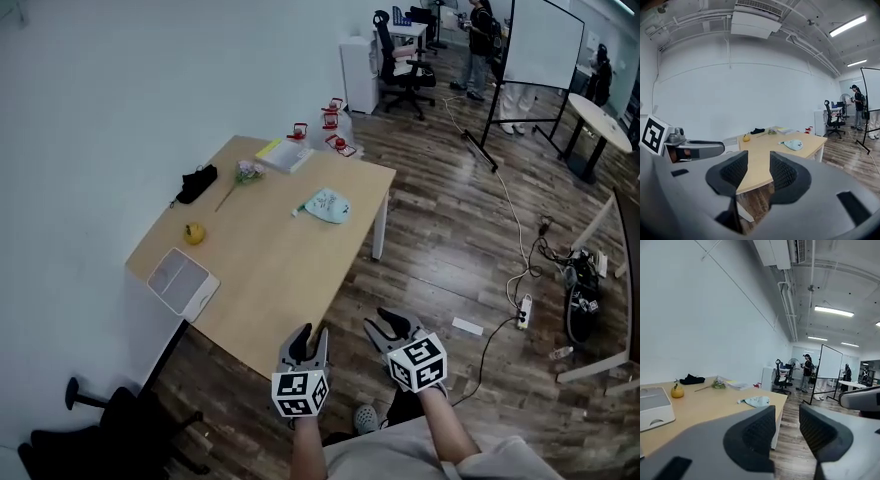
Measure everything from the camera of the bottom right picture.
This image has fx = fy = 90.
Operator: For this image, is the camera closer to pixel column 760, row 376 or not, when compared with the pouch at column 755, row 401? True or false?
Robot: False.
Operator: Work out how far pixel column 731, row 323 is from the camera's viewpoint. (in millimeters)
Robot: 1357 millimeters.
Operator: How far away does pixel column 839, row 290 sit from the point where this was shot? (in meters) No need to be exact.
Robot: 1.64 meters.
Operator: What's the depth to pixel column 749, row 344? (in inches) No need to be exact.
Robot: 75 inches.
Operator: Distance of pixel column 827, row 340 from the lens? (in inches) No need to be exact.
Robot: 167 inches.
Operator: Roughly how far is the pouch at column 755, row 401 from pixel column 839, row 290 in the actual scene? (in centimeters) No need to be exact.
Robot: 364 centimeters.
